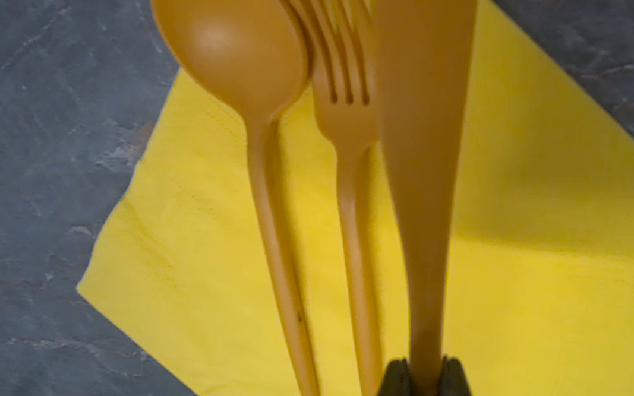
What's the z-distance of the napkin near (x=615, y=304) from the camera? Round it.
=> about 10cm
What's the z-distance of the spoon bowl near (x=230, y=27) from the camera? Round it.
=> about 11cm
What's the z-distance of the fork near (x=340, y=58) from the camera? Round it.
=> about 10cm
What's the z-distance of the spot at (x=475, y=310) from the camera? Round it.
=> about 12cm
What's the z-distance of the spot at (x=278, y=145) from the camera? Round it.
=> about 13cm
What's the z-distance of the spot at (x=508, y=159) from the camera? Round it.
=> about 10cm
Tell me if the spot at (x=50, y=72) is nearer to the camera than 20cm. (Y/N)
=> Y
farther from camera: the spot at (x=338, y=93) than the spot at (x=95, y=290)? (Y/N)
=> N
